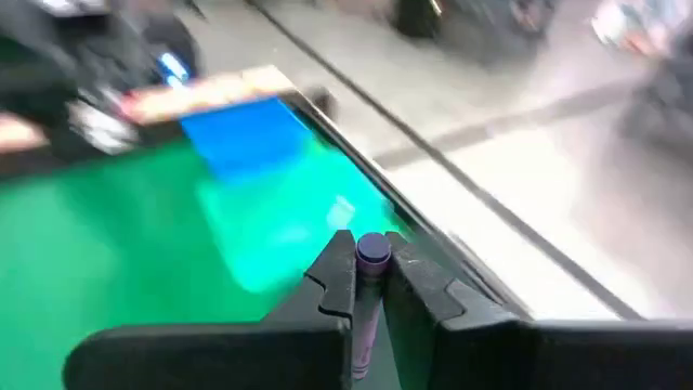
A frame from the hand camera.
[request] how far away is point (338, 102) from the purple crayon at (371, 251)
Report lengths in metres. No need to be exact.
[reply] 2.5
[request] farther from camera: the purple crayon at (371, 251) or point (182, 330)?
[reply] purple crayon at (371, 251)
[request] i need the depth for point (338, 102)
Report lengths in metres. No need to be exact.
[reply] 2.5
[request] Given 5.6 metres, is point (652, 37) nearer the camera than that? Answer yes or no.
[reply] Yes
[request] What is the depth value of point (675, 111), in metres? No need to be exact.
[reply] 2.4
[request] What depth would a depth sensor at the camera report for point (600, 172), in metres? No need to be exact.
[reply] 2.1
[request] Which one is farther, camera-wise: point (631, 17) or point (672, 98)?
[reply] point (631, 17)
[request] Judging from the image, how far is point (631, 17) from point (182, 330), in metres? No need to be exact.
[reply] 4.6
